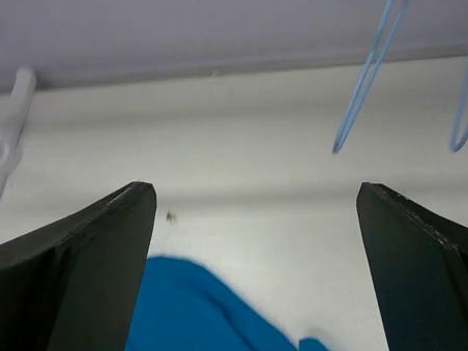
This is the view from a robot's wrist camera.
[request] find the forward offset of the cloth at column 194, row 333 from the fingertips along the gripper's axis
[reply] 6.4 centimeters
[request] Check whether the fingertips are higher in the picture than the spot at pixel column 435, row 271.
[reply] yes
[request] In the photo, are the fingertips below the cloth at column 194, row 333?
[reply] no
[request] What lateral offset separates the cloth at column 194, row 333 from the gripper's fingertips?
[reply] left by 7.6 centimeters
